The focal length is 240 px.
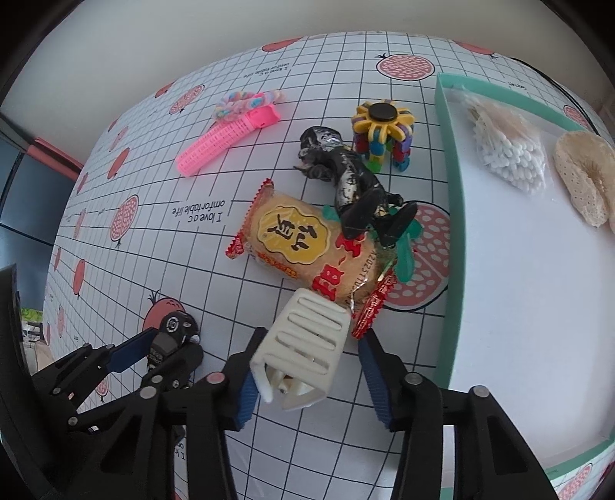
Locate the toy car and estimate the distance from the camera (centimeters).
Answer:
[173, 331], 13.5 centimeters

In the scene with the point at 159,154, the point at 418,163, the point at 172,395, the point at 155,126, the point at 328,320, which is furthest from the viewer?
the point at 155,126

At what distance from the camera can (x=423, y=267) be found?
12.1cm

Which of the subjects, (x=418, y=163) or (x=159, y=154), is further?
(x=159, y=154)

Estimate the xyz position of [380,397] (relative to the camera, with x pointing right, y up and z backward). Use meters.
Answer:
(0.026, -0.047, -0.072)

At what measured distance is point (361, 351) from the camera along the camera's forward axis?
108 millimetres

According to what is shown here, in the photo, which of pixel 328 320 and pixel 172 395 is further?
pixel 328 320

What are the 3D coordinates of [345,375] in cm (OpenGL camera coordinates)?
(2.1, -5.9, -11.9)

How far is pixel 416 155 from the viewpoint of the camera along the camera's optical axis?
0.14 metres

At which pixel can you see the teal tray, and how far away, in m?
(457, 230), 0.108 m

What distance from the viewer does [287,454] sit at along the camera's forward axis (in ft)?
0.38

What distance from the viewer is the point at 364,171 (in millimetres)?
108

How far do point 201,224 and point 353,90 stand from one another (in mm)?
185

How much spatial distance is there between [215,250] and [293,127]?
12.5cm

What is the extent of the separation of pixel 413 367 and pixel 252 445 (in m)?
0.12

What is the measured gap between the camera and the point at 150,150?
27.6 centimetres

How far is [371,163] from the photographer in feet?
0.43

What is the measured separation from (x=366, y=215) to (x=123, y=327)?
266 mm

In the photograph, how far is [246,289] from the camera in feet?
0.50
